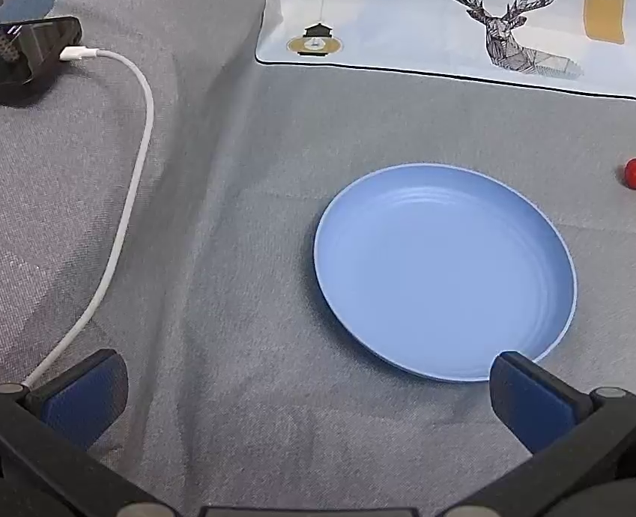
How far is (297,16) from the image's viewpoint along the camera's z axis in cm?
65.1

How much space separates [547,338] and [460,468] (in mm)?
112

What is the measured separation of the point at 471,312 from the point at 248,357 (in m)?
0.16

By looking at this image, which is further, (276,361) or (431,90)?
(431,90)

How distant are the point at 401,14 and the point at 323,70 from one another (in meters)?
0.16

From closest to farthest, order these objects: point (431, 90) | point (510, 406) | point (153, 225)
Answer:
1. point (510, 406)
2. point (153, 225)
3. point (431, 90)

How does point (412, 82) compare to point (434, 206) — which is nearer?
point (434, 206)

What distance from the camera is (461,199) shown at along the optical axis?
448mm

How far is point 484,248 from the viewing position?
42.0cm

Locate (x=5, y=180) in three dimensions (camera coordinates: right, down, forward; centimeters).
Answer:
(-15.6, -3.7, 24.5)

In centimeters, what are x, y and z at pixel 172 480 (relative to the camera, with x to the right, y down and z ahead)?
(-8.7, 13.5, 30.8)

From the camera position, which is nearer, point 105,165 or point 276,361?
point 105,165

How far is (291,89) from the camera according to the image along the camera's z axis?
21.79 inches

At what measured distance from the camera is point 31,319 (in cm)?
22.3

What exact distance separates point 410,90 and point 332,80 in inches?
3.27

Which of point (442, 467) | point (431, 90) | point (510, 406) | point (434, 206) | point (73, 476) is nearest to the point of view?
point (73, 476)

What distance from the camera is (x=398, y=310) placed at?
38.6 centimetres

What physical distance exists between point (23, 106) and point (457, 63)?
0.48 m

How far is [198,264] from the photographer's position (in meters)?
0.41

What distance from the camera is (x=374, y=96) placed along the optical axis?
0.55 meters

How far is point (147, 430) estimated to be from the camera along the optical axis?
325 mm

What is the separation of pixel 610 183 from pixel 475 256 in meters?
0.19

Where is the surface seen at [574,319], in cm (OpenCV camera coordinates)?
(19.4, 4.9, 38.9)
